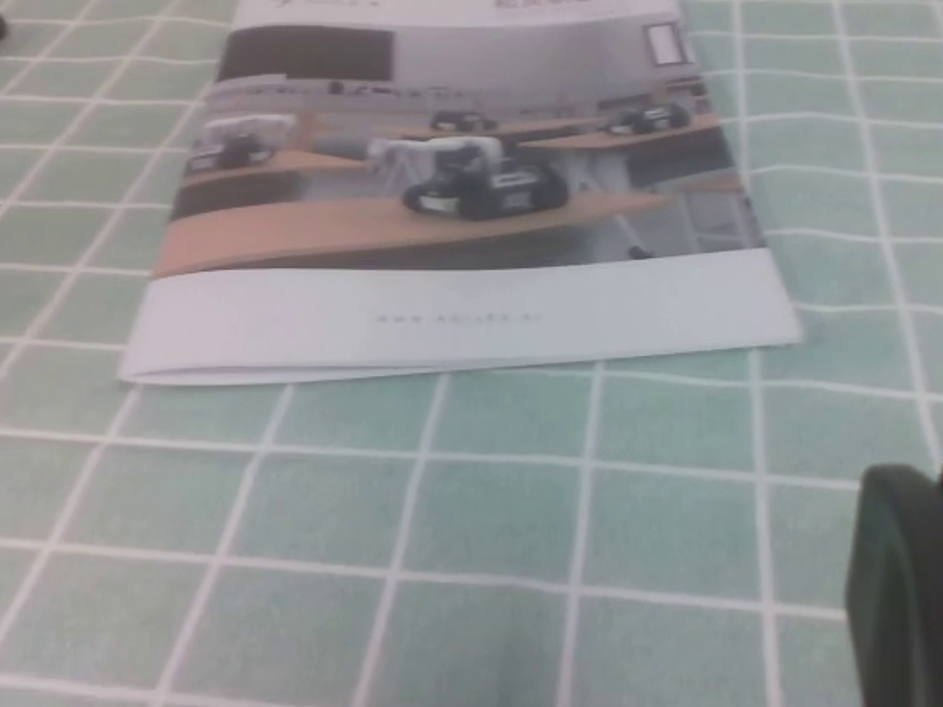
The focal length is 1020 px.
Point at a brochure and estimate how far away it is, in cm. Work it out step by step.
Location: (444, 178)
Edges: (180, 185), (731, 159)
Size in the image = sqrt((731 - 180)^2 + (185 - 159)^2) = 552 px
True size: about 21.3 cm
Depth = focal length * true size / size in the image = 1020 * 21.3 / 552 = 39.4 cm
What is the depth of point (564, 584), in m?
0.261
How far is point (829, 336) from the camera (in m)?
0.325
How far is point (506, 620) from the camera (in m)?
0.254
